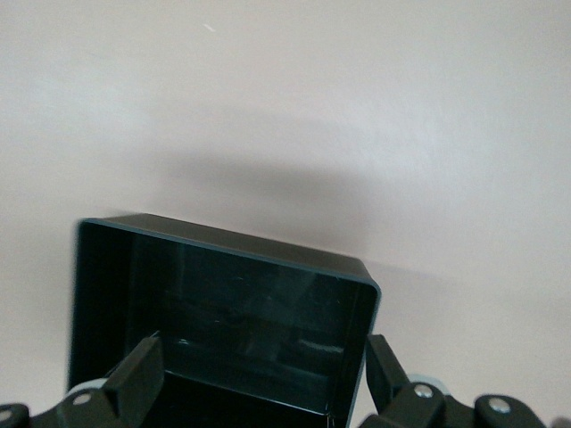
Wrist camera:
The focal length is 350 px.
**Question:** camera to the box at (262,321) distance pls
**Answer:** The box at (262,321) sits about 17.0 in away.

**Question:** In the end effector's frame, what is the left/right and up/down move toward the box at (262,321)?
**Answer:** It's 0.7 in left and 4.1 in down in the gripper's frame.

